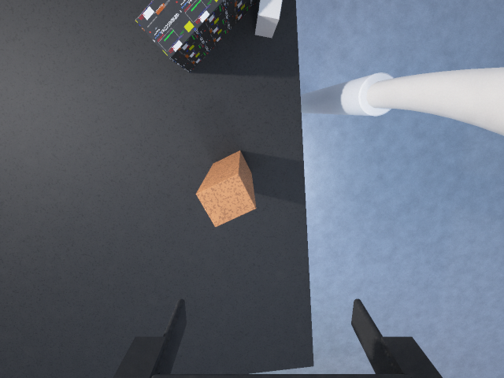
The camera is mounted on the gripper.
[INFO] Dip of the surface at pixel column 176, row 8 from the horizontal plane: 0 degrees
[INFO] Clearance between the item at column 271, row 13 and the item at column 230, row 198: 9.6 inches
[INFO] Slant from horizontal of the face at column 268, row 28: 90 degrees
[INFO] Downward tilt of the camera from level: 72 degrees
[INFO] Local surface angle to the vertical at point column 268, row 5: 90 degrees
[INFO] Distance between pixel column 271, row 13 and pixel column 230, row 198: 12.3 inches
